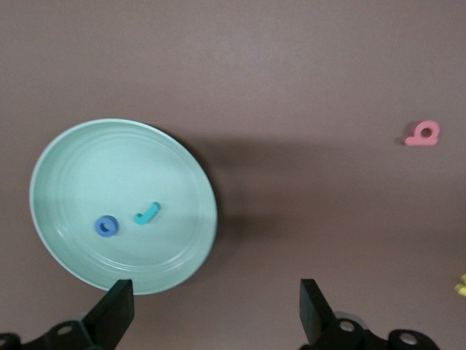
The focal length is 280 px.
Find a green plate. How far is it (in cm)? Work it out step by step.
Pixel: (87, 157)
Opposite edges: (29, 193), (217, 218)
Span in pixels = sqrt((217 - 29)^2 + (218 - 193)^2) = 190 px
Actual span ≈ 19.5 cm
Depth = focal length * actual span / span in pixels = 280 * 19.5 / 190 = 28.7 cm
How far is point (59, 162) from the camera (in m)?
0.294
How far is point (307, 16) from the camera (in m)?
0.266
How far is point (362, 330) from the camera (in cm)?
10.2
